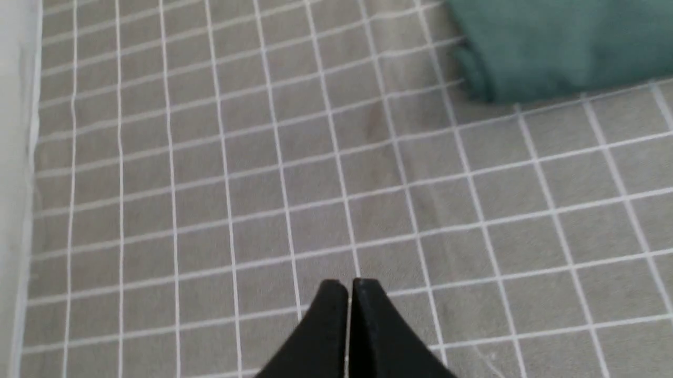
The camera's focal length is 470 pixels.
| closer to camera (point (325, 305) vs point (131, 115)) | Point (325, 305). |
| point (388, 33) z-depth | 40.9 cm. |
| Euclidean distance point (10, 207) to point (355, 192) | 30.8 cm. |
